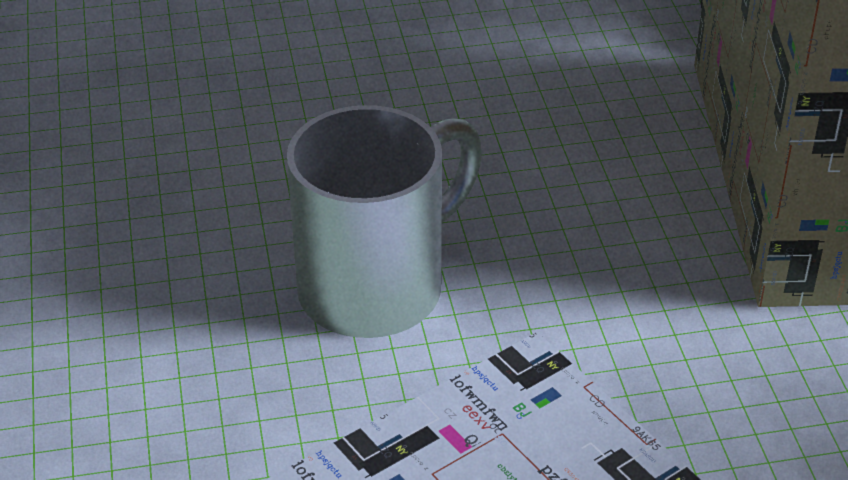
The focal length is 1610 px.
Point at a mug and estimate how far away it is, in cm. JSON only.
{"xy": [377, 240], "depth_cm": 69.9}
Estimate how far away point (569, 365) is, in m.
0.72
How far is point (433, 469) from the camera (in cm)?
68.0
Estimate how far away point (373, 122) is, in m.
0.74
